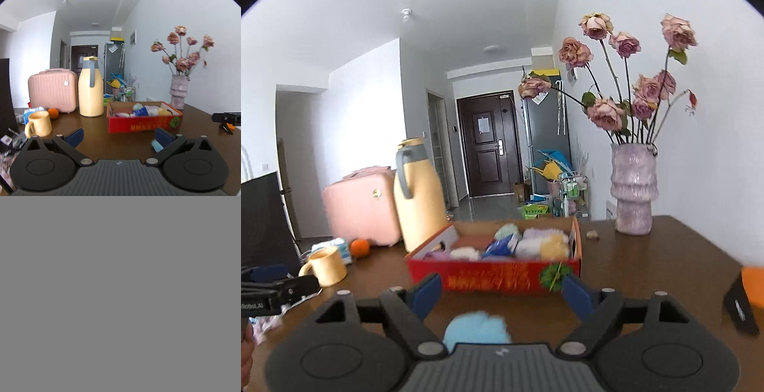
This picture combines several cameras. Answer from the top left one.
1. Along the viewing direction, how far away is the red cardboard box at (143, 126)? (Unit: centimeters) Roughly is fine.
43 centimeters
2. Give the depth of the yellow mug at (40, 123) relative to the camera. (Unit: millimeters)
338 millimeters
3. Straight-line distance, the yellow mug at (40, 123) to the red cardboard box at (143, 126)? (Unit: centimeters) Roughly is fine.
40 centimeters
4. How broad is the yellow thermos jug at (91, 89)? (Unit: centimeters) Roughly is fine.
13 centimeters
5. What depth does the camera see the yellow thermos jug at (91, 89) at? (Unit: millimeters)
544 millimeters
